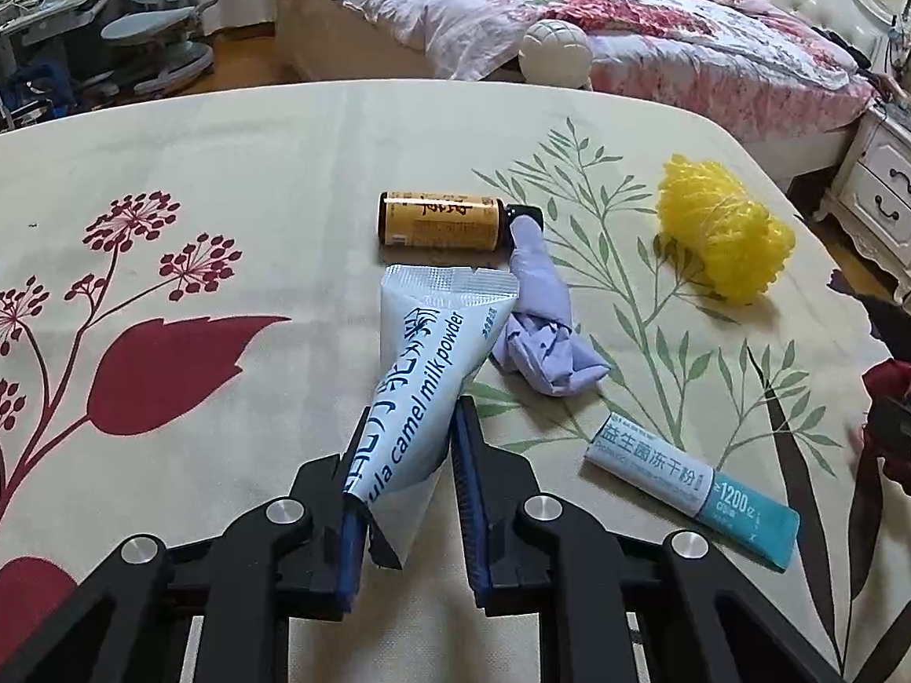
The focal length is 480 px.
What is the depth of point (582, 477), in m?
0.14
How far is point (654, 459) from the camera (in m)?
0.13
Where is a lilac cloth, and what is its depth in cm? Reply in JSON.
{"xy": [538, 344], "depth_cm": 15.6}
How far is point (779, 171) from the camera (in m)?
1.06
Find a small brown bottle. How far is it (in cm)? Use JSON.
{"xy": [411, 220], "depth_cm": 19.7}
